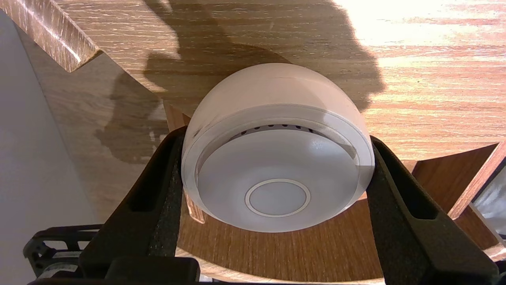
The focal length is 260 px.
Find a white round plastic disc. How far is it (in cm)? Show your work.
Position in the image: (278, 177)
Endpoints: (198, 180), (357, 180)
Apparent size = 357 − 198 = 159 px
True size ≈ 6.5 cm
Distance = focal length × true size / apparent size = 260 × 6.5 / 159 = 10.6 cm
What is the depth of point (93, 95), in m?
0.802
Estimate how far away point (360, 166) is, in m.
0.104
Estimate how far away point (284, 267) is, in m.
0.273
